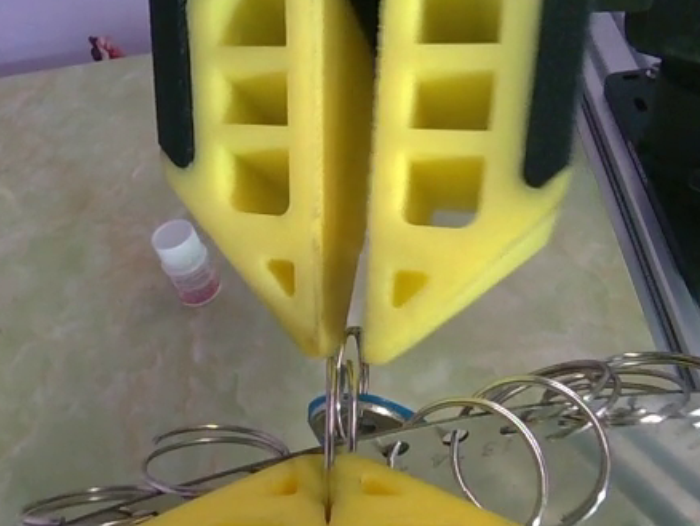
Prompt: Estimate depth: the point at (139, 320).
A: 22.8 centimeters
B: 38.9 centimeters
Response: B

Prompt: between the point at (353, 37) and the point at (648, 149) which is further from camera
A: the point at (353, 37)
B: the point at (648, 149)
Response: B

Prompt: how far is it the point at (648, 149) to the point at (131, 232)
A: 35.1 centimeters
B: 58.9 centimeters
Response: A

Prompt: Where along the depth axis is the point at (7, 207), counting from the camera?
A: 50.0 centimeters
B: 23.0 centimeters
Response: A

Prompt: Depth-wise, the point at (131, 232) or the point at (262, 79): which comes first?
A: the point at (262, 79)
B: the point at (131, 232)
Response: A

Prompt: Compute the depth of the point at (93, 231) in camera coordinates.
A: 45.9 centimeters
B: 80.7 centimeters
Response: A

